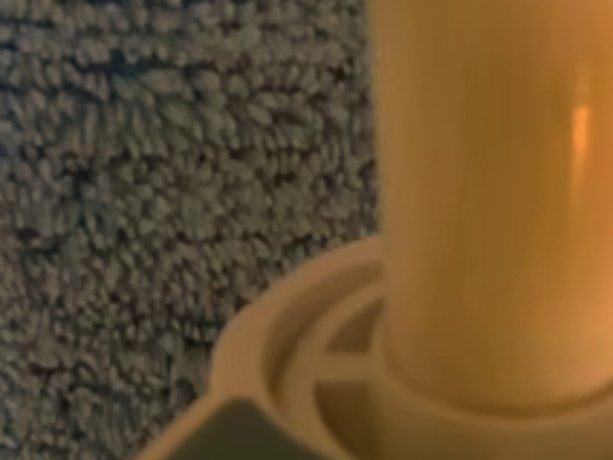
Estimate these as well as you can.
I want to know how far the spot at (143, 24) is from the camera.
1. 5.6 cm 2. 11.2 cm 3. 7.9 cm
3
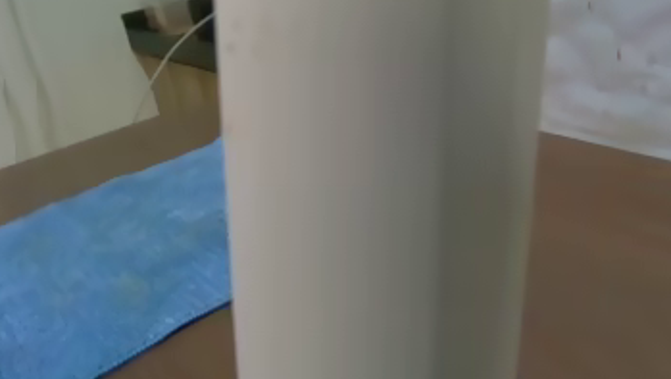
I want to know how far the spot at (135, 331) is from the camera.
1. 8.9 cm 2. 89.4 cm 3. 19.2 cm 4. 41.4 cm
4
